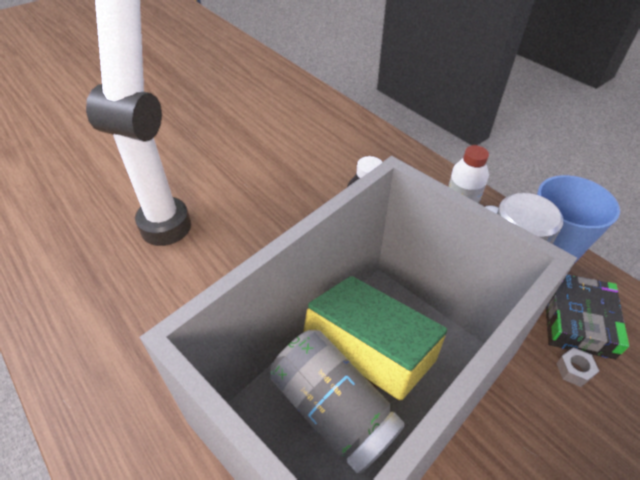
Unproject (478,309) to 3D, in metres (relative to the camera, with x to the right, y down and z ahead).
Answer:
(0.171, 0.075, 0.502)

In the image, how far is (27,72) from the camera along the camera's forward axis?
93.9cm

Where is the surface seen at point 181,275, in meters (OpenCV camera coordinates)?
(-0.178, 0.045, 0.596)

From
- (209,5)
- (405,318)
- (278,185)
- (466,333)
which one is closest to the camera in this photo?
(405,318)

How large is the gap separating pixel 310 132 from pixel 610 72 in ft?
7.755

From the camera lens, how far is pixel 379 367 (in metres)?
0.406

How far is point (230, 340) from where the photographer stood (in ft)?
1.368

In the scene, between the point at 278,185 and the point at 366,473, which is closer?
the point at 366,473

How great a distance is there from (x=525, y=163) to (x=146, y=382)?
77.19 inches

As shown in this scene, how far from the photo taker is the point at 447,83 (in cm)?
206.9

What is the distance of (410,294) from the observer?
1.879 feet

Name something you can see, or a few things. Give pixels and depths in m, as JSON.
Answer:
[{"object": "sponge", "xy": [377, 334], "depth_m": 0.414}, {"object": "jar", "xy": [336, 399], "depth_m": 0.373}]

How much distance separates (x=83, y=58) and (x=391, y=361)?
942 millimetres

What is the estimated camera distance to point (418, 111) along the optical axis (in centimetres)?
228.9

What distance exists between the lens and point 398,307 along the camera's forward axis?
454 mm

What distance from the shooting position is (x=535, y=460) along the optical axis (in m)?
0.447

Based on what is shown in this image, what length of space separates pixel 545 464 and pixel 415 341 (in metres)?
0.183
